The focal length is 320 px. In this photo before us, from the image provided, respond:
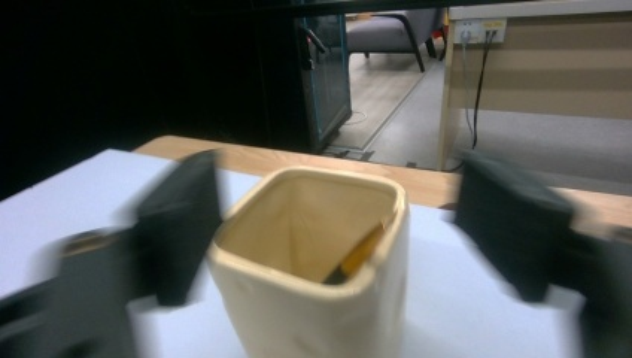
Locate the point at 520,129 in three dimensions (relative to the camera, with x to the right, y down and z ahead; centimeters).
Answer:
(119.7, -29.6, 186.5)

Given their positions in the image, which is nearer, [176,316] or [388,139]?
[176,316]

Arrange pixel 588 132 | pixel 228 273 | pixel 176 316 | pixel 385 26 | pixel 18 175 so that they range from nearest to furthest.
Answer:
pixel 228 273 → pixel 176 316 → pixel 18 175 → pixel 588 132 → pixel 385 26

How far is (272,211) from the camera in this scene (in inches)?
7.59

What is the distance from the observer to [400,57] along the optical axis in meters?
3.635

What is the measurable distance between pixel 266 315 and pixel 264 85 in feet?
4.258

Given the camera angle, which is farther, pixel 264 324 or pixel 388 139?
pixel 388 139

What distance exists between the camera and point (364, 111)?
2360 millimetres

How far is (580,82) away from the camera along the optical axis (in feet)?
3.660

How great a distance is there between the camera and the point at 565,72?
1.122 metres

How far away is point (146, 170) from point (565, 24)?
4.337 feet

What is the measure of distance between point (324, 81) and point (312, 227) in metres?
1.596

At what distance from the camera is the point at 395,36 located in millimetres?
3006

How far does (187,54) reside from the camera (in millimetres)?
1368

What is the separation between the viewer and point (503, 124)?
1946mm

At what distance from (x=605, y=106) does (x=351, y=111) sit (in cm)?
131.8

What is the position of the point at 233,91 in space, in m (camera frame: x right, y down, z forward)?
(-0.351, -0.381, 1.394)

